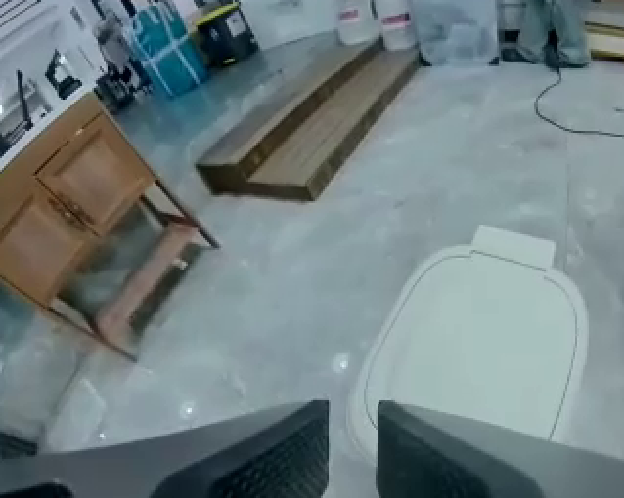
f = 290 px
- How far back is the spot at [77, 334] relative to the spot at [398, 266], as seen by the camera in meters?
- Something like 0.43 m.
- How far back is the spot at [259, 204] relative to the bin at [484, 338], as seen by the camera in meters?
- Something like 1.10 m.
- How far back is the spot at [388, 81] relative to the spot at [163, 245], as seen by the camera in meters?
- Something like 0.32 m.
- How far back is the spot at [364, 165] relative to the spot at [589, 309], as seen by the camera in meters?
- Something like 0.72 m.
- Measure the spot at [259, 204] to the bin at [484, 338], straight line. (Unit: meters)
- Straight line: 1.21 m.
- What is the direct line distance between the spot at [388, 81] and the spot at [77, 334] in meters?
- I'd say 2.12 m.
